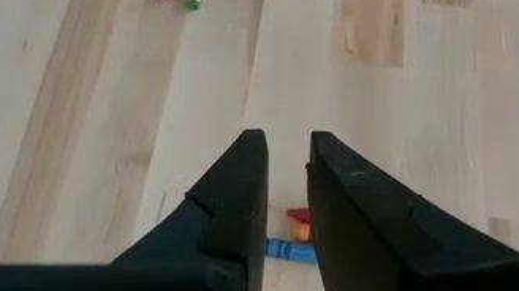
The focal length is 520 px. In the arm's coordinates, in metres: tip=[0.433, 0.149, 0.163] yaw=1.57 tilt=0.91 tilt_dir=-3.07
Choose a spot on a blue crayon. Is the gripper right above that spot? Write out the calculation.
Blue crayon: pixel (287, 250)
Going straight down, the gripper lands at: (297, 284)
Gap right in the image ≈ -0.004 m
Gap up in the image ≈ 0.015 m
Image right, in the arm's axes = (cos(yaw), sin(yaw)) = (cos(1.57), sin(1.57)) = (0.001, 1.000)
Image up, in the arm's axes = (-sin(yaw), cos(yaw)) = (-1.000, 0.001)
Move = gap right × image right + gap up × image up = -0.004 × (0.001, 1.000) + 0.015 × (-1.000, 0.001) = (-0.015, -0.004) m
New position = tip + move = (0.433, 0.149) + (-0.015, -0.004) = (0.418, 0.145) m
Length of the move = √((-0.015)² + (-0.004)²) = 0.016 m
Lined up (within 0.02 m)? 0.016 < 0.02, so yes
